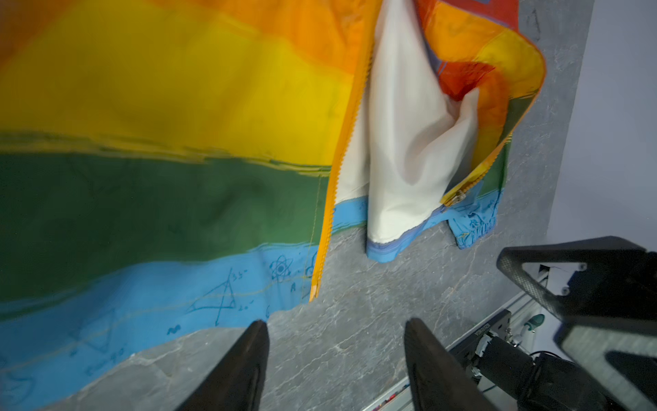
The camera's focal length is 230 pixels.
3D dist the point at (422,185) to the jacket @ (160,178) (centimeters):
16.5
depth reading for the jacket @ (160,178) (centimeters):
11.2
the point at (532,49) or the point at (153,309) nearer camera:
point at (153,309)
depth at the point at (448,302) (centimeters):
30.9
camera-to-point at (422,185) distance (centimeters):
17.6
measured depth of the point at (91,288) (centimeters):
10.0
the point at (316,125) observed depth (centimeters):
14.9
